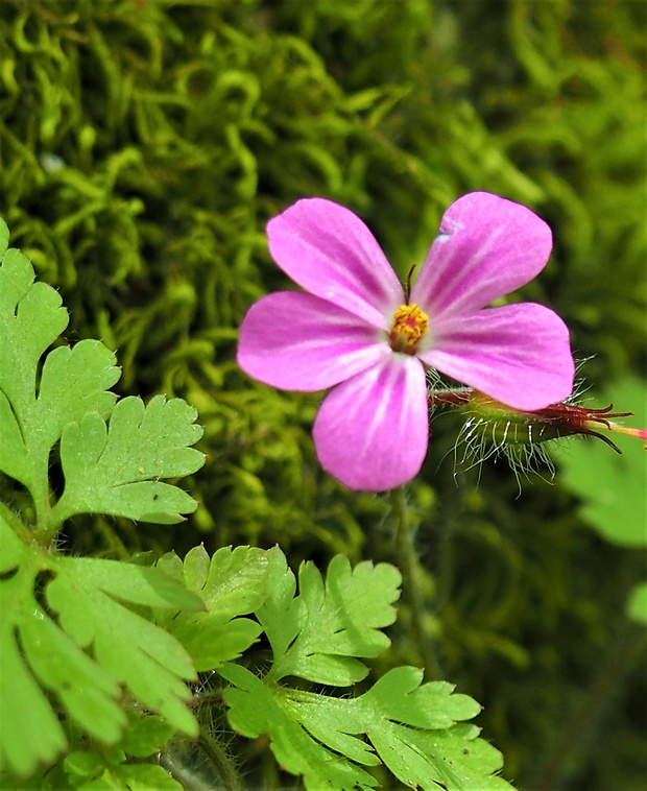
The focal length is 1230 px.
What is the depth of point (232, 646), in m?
0.054
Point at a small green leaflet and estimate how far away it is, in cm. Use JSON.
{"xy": [130, 461], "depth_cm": 5.5}
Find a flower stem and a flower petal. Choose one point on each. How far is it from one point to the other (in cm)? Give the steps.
Flower stem: pixel (413, 582), depth ≈ 6.7 cm
Flower petal: pixel (507, 354), depth ≈ 5.7 cm
Offset across the image ≈ 1.3 cm
Depth offset = 6.7 - 5.7 = 1.0 cm
Straight-line distance = √(offset across the image² + depth offset²) = √(1.3² + 1.0²) = 1.6 cm
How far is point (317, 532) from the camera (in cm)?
7.8
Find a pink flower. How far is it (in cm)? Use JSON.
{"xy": [404, 330], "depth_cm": 6.1}
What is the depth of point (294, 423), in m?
0.079
